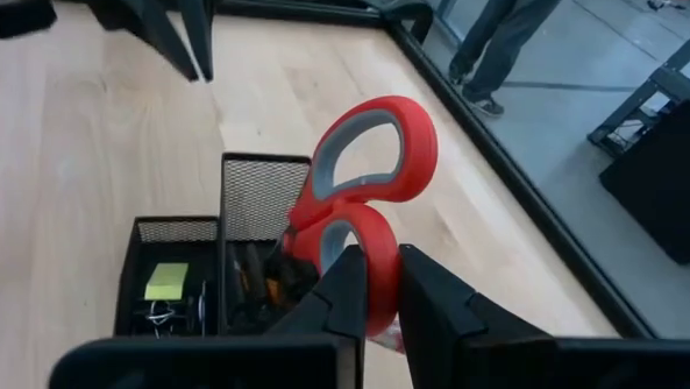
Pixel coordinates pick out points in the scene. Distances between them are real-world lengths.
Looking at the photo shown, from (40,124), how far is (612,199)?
2.46 meters

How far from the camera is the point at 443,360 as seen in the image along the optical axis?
6.3 cm

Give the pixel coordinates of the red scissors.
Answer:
(363, 200)

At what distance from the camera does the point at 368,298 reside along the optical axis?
0.293ft

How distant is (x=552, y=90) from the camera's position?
8.928ft

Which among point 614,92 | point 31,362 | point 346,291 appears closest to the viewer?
point 346,291

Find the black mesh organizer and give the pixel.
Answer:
(177,232)

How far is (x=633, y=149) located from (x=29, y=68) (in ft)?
8.04

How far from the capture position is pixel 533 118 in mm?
2371

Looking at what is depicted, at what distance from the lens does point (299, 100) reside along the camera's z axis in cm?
41.9

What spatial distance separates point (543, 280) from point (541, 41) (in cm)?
350.3

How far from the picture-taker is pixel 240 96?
1.295ft

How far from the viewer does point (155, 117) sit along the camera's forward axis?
0.34 metres

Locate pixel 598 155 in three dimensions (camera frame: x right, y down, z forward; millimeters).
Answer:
(1564, -240, 2318)

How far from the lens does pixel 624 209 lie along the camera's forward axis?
2.03m

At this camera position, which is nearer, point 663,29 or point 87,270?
point 87,270

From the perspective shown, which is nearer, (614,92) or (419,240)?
(419,240)

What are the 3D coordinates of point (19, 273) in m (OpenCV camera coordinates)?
(-0.202, 0.049, 0.229)

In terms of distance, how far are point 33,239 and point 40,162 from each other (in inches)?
2.71
